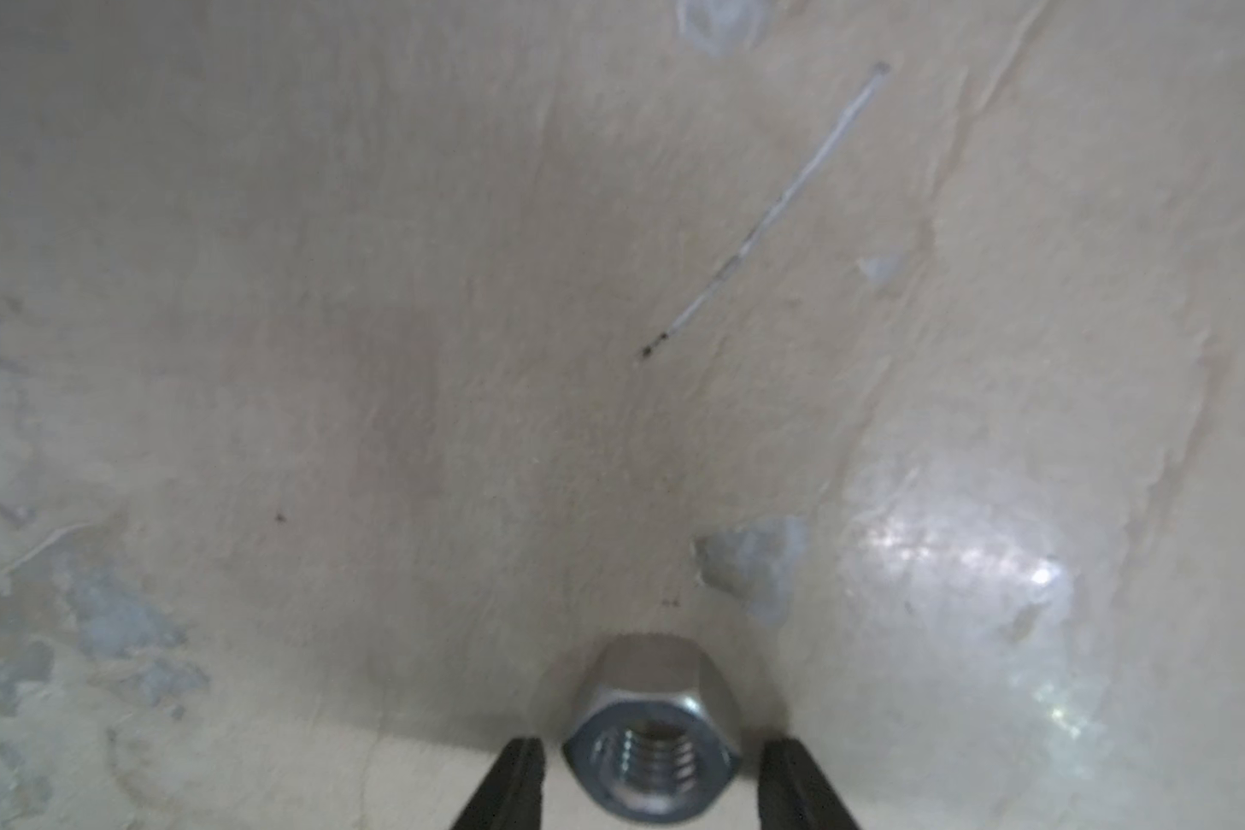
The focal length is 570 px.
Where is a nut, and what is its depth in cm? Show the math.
Position in the image: (653, 750)
Opposite edges: (632, 819), (686, 639)
Span in the image = sqrt((686 - 632)^2 + (819 - 639)^2) = 188 px
Actual span ≈ 2.7 cm
Depth = focal length * actual span / span in the image = 570 * 2.7 / 188 = 8.2 cm
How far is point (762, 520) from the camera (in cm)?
8.0
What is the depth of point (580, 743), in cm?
8.5
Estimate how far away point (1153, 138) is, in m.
0.06
